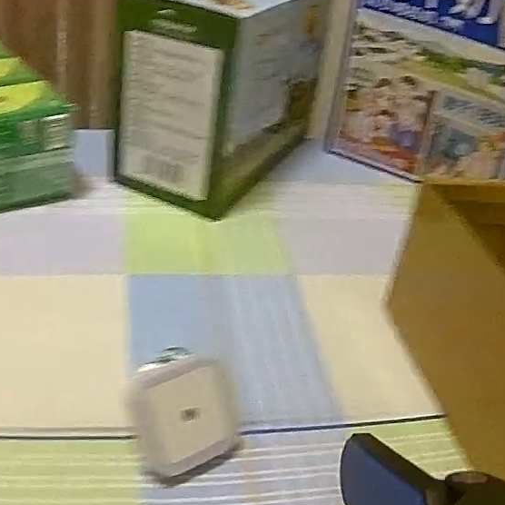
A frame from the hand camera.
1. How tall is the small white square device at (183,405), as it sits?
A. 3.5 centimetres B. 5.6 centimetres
B
